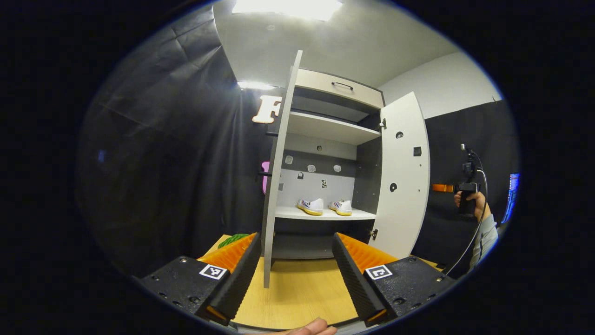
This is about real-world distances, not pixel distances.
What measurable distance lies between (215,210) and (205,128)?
587 mm

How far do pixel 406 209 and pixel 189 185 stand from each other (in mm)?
977

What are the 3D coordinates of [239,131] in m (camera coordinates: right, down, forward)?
(-0.430, -0.320, 1.013)

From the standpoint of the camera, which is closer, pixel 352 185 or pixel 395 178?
pixel 395 178

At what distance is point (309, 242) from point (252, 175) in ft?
2.073

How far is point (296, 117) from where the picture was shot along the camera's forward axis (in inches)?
23.93

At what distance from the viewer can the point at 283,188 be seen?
2.599ft

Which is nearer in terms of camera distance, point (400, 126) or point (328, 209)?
point (400, 126)

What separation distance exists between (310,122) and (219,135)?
0.645 m

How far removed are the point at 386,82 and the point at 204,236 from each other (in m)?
3.119

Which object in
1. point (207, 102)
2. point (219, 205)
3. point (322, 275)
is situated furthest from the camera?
point (219, 205)

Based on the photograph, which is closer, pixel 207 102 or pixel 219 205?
pixel 207 102

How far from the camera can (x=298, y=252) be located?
1.663ft

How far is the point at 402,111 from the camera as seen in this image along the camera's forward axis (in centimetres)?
46.7

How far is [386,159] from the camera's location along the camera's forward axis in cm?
57.9

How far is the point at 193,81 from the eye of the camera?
0.463m

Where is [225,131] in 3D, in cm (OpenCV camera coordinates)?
(-50.6, -30.5, 93.7)

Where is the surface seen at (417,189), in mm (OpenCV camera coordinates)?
(409, 78, 380)

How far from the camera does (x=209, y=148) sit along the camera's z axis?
2.616 ft

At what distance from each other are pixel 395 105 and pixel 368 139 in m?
0.274

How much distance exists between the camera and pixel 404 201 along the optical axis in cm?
43.0

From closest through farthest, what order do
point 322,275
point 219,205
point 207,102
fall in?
point 322,275 → point 207,102 → point 219,205

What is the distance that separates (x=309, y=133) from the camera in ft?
2.589
